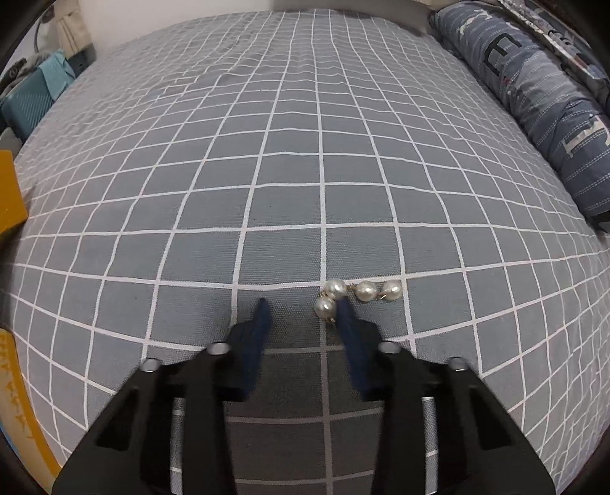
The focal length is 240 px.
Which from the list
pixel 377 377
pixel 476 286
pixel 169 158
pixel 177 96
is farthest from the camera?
pixel 177 96

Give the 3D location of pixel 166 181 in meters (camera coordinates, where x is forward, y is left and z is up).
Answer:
(0.164, 0.112, 0.056)

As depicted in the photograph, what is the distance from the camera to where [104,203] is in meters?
0.151

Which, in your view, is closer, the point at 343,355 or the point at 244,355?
the point at 244,355

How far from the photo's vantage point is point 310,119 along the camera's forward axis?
214mm

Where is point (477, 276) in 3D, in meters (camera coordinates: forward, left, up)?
(0.132, -0.123, -0.018)

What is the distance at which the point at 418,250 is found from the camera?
0.141m

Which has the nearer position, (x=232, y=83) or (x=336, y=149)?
(x=336, y=149)

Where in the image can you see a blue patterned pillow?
[541,99]

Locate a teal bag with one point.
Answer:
[34, 95]

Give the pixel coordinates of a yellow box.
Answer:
[10,194]

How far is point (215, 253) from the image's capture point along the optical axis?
0.134m

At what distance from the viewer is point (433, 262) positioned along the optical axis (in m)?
0.137

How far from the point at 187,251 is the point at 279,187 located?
7.7 centimetres

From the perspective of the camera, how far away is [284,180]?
0.166 metres

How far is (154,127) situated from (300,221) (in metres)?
0.226

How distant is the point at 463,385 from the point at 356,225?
0.372ft

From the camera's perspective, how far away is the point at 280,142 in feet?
0.625

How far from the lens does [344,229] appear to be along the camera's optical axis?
5.76 inches

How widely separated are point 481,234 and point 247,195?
0.613 ft

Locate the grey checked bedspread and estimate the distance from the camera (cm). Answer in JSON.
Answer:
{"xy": [290, 183], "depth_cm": 16.5}
